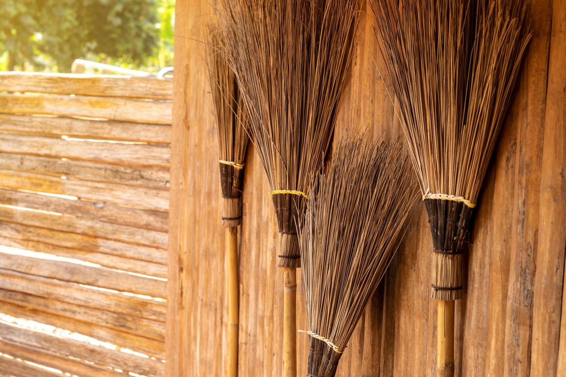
Query: What is the real-world size of the yellow woven binding at [289, 192] at its longest?
Result: approx. 0.07 metres
Query: What's the depth to the yellow woven binding at [289, 192]?
Result: approx. 1.57 metres
